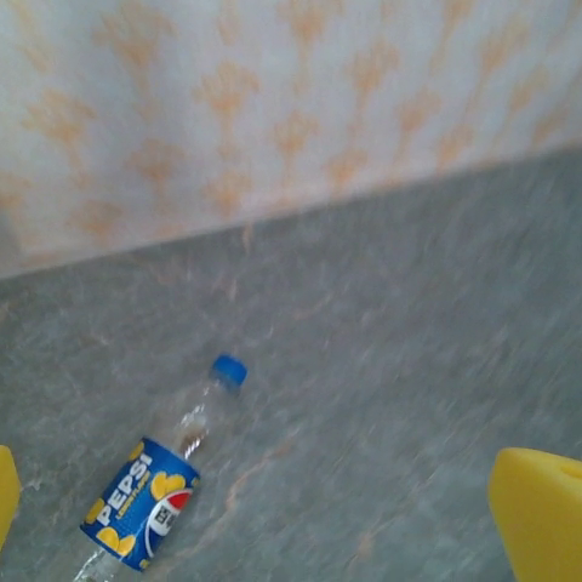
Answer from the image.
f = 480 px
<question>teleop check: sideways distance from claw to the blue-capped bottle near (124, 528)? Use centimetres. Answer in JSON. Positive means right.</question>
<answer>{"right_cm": -8.8}</answer>
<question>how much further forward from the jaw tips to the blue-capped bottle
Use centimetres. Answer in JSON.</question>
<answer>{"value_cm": 15.4}</answer>
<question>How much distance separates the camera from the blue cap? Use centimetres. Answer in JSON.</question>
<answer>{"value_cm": 40.7}</answer>
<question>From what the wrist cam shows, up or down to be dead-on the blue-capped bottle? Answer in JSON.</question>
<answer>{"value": "down"}</answer>
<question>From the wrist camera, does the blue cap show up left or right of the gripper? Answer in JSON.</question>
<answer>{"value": "left"}</answer>
